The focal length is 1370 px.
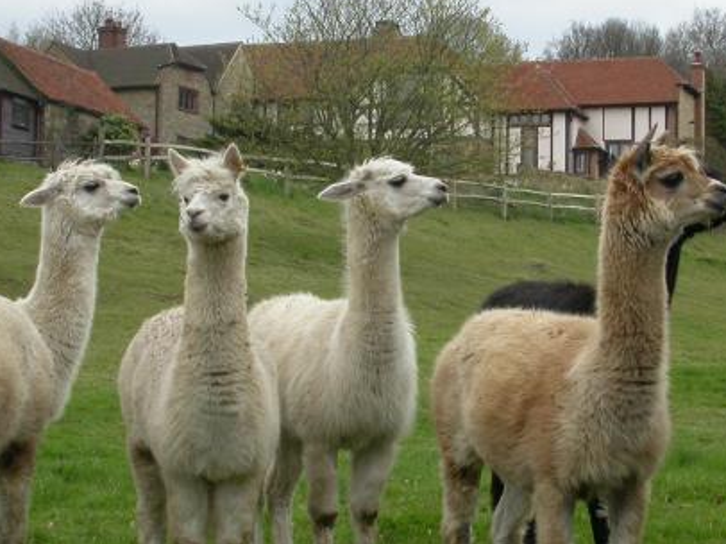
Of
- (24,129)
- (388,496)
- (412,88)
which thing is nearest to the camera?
(388,496)

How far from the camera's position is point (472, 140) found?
102 ft

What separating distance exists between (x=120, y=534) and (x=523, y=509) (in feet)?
10.9

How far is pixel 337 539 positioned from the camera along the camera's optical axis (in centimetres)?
890

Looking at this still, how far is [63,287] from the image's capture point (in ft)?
26.5

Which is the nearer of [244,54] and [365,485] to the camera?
[365,485]

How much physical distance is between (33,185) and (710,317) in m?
15.2

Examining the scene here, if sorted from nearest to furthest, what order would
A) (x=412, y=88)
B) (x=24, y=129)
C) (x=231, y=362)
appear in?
(x=231, y=362) < (x=412, y=88) < (x=24, y=129)

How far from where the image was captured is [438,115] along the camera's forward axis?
30.1 metres

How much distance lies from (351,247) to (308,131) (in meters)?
22.8

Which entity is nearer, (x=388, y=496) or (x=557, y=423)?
(x=557, y=423)

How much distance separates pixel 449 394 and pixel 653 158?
1.74 metres

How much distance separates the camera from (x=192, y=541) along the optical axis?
6.67 m

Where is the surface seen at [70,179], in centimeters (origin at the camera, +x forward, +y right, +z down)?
(827, -175, -55)

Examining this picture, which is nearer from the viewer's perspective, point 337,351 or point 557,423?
point 557,423

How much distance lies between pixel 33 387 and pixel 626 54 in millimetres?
74819

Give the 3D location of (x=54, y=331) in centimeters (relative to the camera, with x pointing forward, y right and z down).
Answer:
(794, -177, 34)

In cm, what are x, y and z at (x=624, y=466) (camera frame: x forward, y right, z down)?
(559, 107, 79)

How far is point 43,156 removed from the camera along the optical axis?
36906mm

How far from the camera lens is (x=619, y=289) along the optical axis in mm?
5633

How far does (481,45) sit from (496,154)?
260 centimetres

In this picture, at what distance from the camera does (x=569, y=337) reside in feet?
20.5

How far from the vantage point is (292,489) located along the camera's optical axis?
834cm
